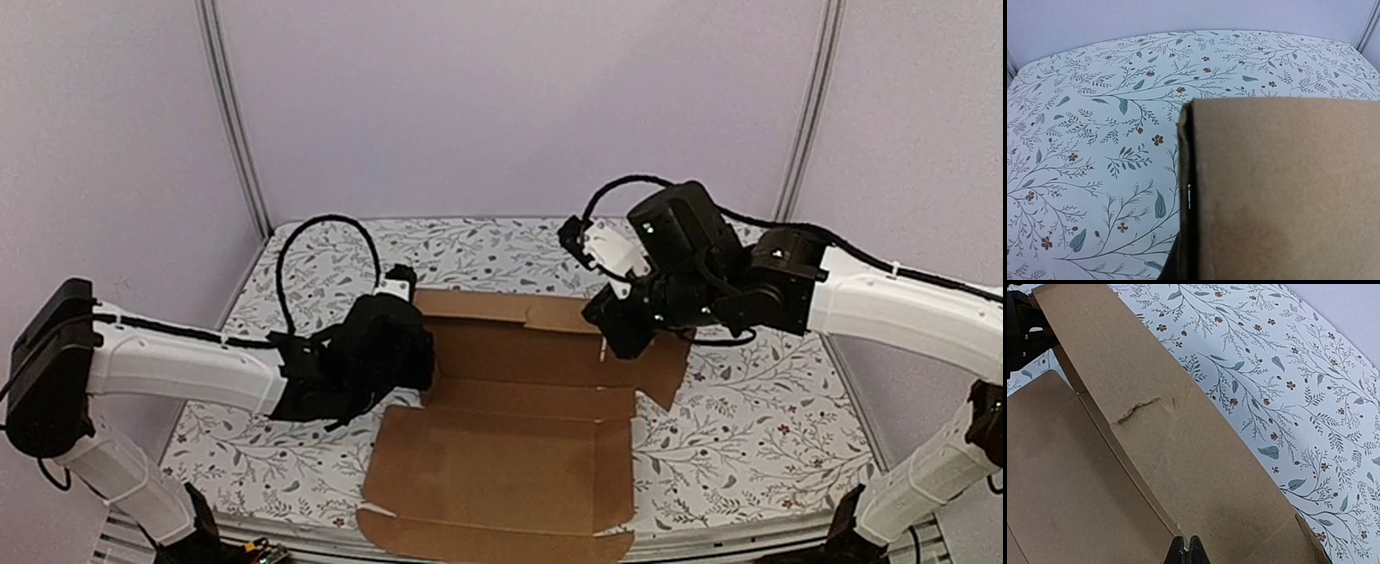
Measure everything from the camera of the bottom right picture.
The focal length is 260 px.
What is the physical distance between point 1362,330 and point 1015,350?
0.591 meters

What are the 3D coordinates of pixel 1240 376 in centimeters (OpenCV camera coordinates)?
(7.5, -7.4, 39.1)

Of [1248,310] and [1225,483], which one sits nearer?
[1225,483]

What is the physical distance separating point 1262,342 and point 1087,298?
1.082 ft

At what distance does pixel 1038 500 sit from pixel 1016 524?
0.049m

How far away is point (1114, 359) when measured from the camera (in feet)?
0.510

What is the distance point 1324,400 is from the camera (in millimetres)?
399

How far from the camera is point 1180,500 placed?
13.2 centimetres

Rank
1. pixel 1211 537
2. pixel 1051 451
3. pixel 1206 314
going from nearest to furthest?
pixel 1211 537
pixel 1051 451
pixel 1206 314

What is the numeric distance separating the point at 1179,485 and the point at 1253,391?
0.919ft

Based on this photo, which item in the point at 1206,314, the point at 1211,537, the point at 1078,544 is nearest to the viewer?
the point at 1211,537

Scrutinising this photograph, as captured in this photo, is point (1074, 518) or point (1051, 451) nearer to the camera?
point (1074, 518)

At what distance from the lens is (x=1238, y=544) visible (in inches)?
5.00

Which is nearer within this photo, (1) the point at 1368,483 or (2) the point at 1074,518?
(2) the point at 1074,518

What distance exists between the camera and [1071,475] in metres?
0.294

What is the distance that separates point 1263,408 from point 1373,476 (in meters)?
0.237

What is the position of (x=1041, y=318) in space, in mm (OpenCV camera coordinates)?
(-134, -93, 184)

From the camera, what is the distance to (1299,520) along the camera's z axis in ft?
0.447

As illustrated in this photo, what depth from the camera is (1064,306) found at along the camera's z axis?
165 millimetres

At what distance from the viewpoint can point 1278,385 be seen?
395mm

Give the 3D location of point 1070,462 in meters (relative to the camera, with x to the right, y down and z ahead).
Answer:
(-0.157, 0.050, 0.299)

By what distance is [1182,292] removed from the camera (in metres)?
0.447

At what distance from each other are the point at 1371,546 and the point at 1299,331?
0.415m
